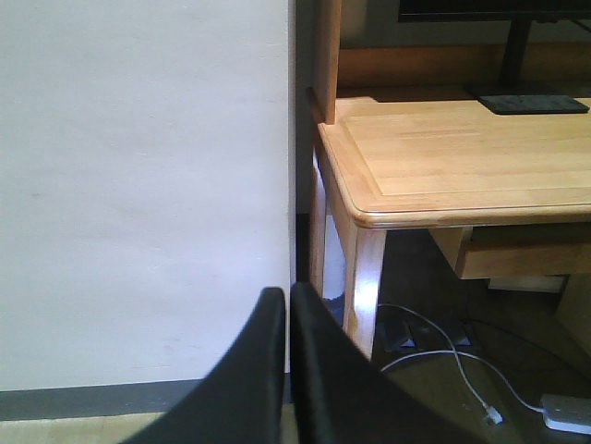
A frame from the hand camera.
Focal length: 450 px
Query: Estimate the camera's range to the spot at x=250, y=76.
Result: 73.5 cm.
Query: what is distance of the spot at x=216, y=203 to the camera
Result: 84.7 cm.
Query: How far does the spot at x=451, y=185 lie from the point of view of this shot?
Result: 59.7 cm.
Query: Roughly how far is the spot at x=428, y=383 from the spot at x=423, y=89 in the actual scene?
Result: 75.1 cm.
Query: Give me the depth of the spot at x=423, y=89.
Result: 95.6 cm.
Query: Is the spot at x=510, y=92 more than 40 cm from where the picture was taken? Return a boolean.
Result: True
